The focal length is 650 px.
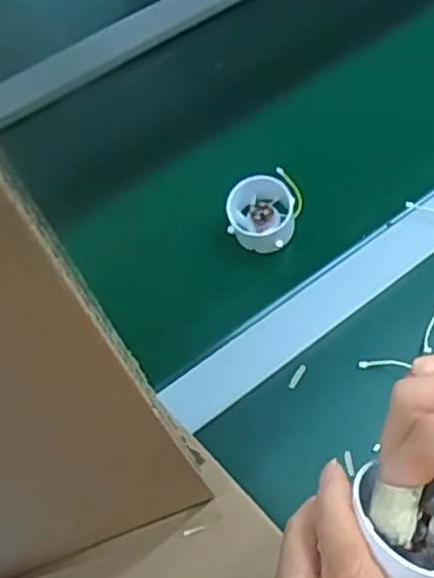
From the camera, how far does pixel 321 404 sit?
1.497 ft

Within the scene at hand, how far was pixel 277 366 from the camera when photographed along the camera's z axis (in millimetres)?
471

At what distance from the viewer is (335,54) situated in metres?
1.416

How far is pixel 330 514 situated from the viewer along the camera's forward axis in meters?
0.211

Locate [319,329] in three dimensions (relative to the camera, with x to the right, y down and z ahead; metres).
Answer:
(0.079, 0.031, 0.489)

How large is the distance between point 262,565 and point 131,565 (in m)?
0.076

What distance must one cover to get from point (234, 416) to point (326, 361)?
0.265 ft

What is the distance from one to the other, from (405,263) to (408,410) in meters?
0.318

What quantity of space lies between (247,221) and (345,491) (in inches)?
13.55

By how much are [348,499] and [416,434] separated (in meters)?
0.033

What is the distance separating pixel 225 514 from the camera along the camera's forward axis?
0.376 metres

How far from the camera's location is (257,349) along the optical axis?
48.2 cm

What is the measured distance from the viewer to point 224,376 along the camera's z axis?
467 millimetres

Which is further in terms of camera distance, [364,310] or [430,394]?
[364,310]

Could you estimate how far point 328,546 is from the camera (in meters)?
0.203

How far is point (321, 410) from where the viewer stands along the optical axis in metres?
0.454

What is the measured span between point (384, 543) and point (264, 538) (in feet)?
0.578

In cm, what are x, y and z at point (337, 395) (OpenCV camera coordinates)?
(8.8, 7.8, 45.9)

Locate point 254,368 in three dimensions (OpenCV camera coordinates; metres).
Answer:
(0.028, 0.059, 0.472)
